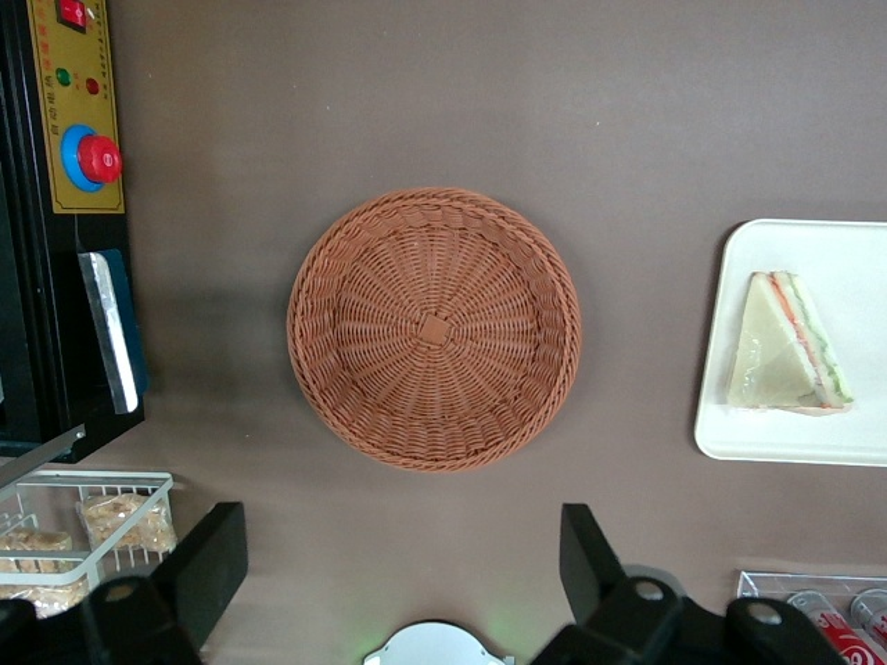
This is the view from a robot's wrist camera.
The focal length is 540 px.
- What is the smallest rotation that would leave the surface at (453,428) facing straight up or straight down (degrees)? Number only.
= 42
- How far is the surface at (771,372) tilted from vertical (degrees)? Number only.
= 7
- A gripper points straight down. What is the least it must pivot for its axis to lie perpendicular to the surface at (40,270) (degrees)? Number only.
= 49
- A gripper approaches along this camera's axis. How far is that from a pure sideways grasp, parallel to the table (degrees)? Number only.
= 75
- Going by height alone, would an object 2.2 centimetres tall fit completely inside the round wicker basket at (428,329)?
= Yes.
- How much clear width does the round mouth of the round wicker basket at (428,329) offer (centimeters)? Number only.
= 26.8
